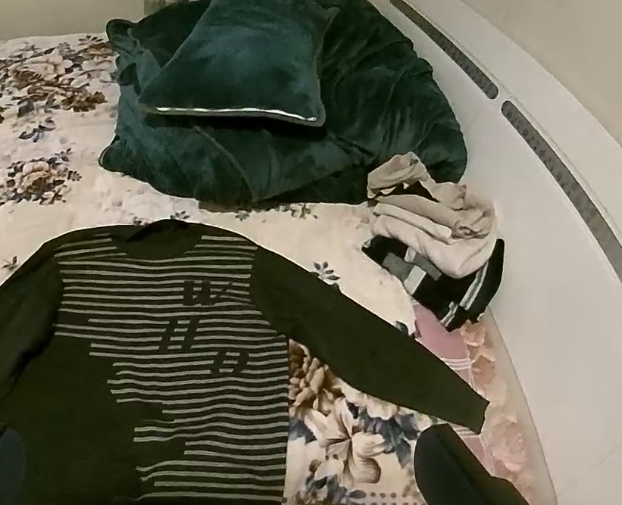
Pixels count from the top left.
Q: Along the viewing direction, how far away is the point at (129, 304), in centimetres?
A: 66.0
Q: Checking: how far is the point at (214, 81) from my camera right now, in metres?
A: 0.768
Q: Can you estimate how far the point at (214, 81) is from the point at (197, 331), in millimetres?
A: 435
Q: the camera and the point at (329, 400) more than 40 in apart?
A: No.
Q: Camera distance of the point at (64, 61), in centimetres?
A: 107.2
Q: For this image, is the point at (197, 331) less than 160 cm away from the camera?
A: Yes.
